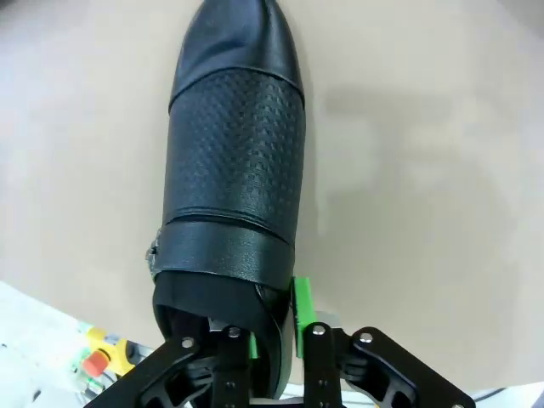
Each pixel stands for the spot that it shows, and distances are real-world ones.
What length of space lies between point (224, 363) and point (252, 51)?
13.8 cm

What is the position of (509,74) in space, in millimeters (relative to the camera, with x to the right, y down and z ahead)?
(154, -88, 144)

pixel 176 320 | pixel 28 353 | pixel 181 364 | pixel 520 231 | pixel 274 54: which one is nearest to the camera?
pixel 181 364

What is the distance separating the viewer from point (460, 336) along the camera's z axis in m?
0.204

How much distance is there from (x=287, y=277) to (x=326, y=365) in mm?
49

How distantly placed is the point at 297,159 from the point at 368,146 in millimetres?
58

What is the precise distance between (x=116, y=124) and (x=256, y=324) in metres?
0.187

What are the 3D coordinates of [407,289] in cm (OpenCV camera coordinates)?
(9.7, 5.7, 20.2)

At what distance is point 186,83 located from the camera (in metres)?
0.152

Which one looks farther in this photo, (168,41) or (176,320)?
(168,41)

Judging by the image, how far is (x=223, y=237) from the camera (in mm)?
124

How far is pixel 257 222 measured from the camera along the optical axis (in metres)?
0.132

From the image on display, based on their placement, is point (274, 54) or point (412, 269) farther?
point (412, 269)

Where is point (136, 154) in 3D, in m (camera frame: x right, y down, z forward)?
(-0.103, -0.042, 0.216)

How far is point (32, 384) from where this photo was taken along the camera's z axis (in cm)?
36.1

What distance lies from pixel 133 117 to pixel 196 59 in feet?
0.281

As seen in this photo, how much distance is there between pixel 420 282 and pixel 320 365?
145 mm

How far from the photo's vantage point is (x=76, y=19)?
19.2 centimetres

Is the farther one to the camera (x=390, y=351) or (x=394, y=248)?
(x=394, y=248)

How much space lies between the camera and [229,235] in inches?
4.92

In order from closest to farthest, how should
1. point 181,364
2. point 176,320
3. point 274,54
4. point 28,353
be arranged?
point 181,364 → point 176,320 → point 274,54 → point 28,353

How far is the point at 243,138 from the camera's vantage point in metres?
0.136

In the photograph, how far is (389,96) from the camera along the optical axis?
16.9cm
